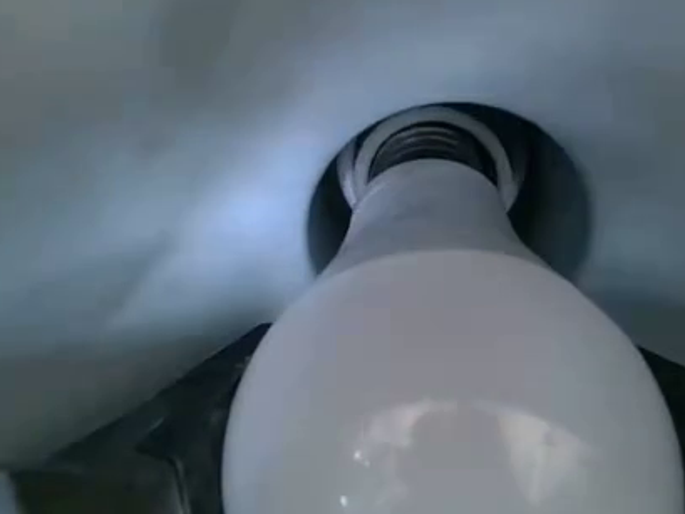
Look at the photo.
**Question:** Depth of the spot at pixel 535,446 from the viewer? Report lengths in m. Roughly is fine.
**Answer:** approximately 0.06 m

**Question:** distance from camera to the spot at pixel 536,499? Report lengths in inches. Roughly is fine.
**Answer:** approximately 2 in

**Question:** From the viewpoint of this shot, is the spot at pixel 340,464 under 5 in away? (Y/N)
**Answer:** Y

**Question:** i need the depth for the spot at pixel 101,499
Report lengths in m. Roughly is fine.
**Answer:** approximately 0.05 m

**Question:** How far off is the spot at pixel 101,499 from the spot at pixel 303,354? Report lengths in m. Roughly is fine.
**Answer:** approximately 0.03 m

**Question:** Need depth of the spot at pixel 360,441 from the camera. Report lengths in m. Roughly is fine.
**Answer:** approximately 0.06 m

